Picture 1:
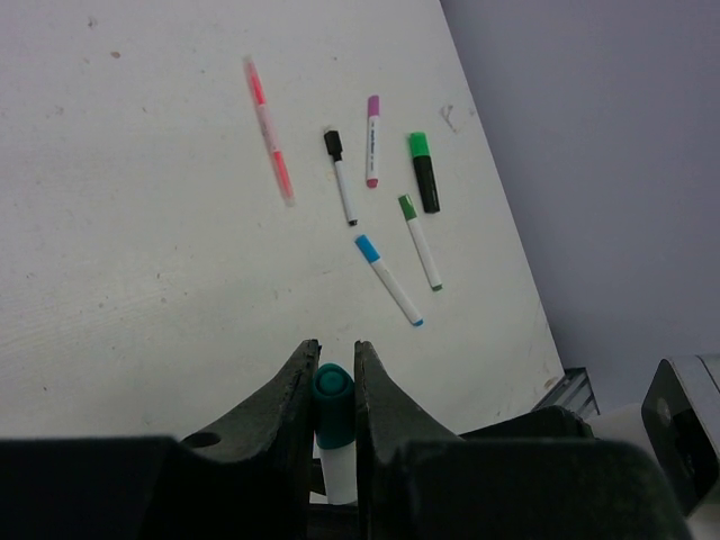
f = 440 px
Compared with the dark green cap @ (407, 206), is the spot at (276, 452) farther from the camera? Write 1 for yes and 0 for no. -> 0
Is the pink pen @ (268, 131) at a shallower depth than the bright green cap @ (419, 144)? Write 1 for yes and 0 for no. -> 1
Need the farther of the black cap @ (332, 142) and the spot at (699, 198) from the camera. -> In terms of distance to the camera, between the black cap @ (332, 142) and the spot at (699, 198) the larger belongs to the spot at (699, 198).
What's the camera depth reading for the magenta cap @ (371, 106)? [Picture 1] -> The range from the camera to the magenta cap @ (371, 106) is 53.3cm.
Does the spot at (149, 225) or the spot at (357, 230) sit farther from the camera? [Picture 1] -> Depth comparison of the spot at (149, 225) and the spot at (357, 230): the farther is the spot at (357, 230).
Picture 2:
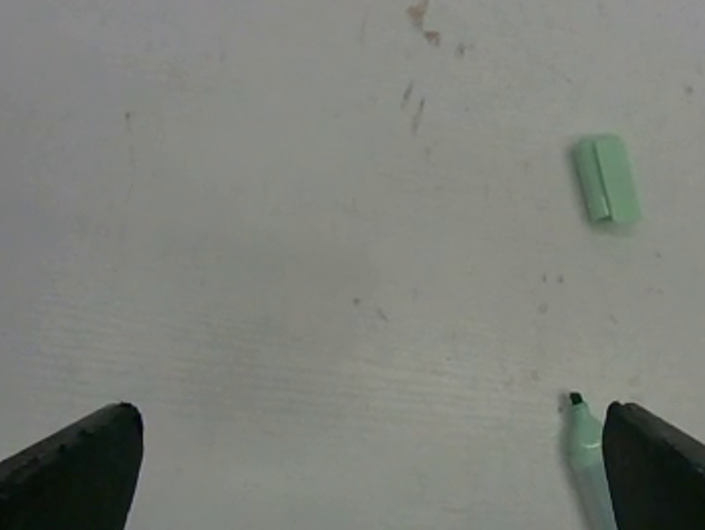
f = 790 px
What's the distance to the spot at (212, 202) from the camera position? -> From the viewpoint of this photo, the spot at (212, 202) is 33.9cm away.
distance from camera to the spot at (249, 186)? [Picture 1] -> Along the camera's viewing axis, the spot at (249, 186) is 40.2cm out.
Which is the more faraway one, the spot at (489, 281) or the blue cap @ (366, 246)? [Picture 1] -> Measured from the camera, the farther of the spot at (489, 281) and the blue cap @ (366, 246) is the spot at (489, 281).
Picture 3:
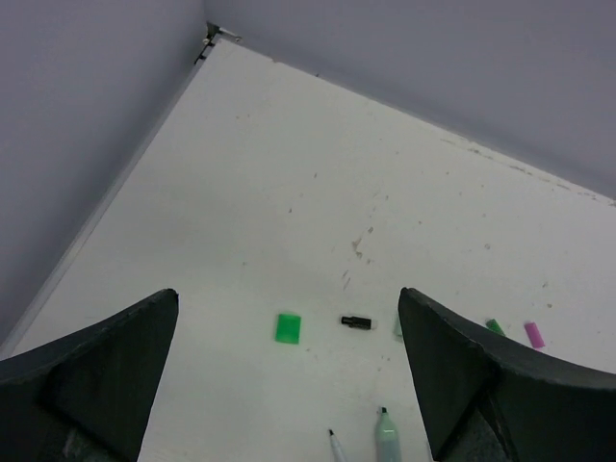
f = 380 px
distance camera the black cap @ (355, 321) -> In this image, the depth of the black cap @ (355, 321) is roughly 43.3cm.
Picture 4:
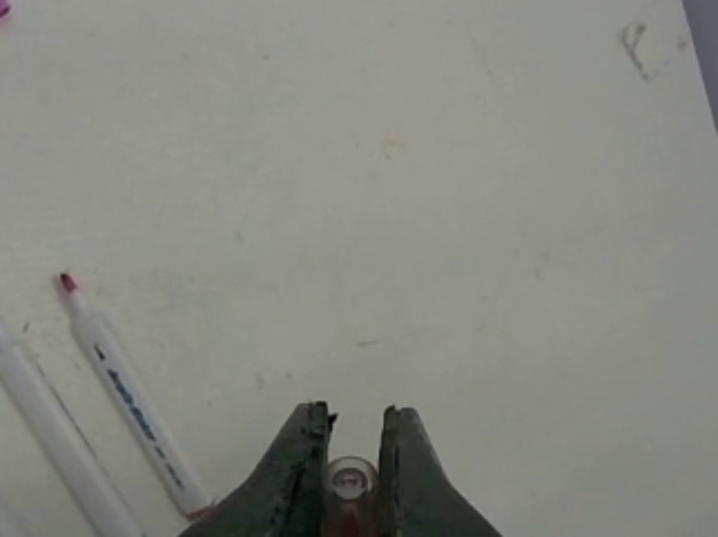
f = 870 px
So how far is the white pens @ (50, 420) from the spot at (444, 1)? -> From the white pens @ (50, 420) to the spot at (444, 1) it is 32.8cm.
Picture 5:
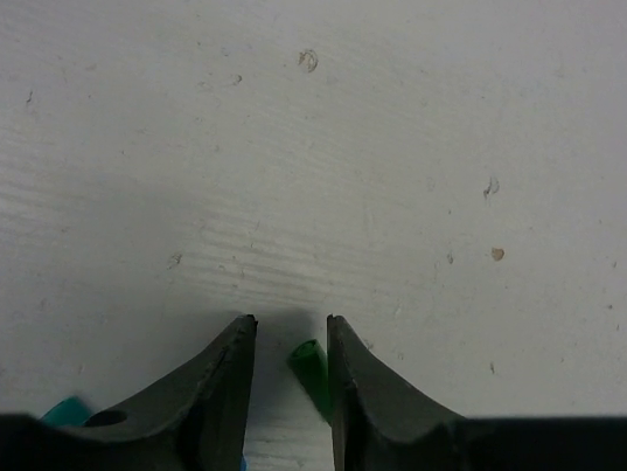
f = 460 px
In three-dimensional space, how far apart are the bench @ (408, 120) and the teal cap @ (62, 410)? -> The actual distance between the bench @ (408, 120) and the teal cap @ (62, 410) is close to 15.1cm.
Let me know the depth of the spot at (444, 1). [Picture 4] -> In camera coordinates, the spot at (444, 1) has a depth of 51.3cm.
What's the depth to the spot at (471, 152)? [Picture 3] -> The spot at (471, 152) appears at a camera distance of 55.8cm.
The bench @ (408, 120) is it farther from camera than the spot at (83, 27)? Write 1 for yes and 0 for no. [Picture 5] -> 1
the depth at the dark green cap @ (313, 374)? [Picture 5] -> The z-distance from the camera to the dark green cap @ (313, 374) is 15.4cm.
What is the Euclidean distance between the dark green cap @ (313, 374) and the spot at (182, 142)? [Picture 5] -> As the crow flies, the dark green cap @ (313, 374) to the spot at (182, 142) is 8.8cm.
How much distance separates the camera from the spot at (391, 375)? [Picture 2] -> The depth of the spot at (391, 375) is 33.3cm.
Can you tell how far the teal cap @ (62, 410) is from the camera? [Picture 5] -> The estimated depth of the teal cap @ (62, 410) from the camera is 12.9cm.
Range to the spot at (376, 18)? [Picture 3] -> The camera sees the spot at (376, 18) at a depth of 47.3cm.
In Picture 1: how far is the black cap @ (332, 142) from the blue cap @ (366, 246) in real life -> The black cap @ (332, 142) lies at a distance from the blue cap @ (366, 246) of about 11.7cm.
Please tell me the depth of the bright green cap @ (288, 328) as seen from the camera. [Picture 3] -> The bright green cap @ (288, 328) sits 42.5cm from the camera.
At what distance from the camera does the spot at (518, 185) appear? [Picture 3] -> The depth of the spot at (518, 185) is 55.1cm.
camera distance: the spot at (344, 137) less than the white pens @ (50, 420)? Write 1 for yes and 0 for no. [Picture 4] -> 0
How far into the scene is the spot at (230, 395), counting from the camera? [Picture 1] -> The camera is separated from the spot at (230, 395) by 34.9cm.
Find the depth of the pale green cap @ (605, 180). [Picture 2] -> Seen from the camera, the pale green cap @ (605, 180) lies at a depth of 35.3cm.
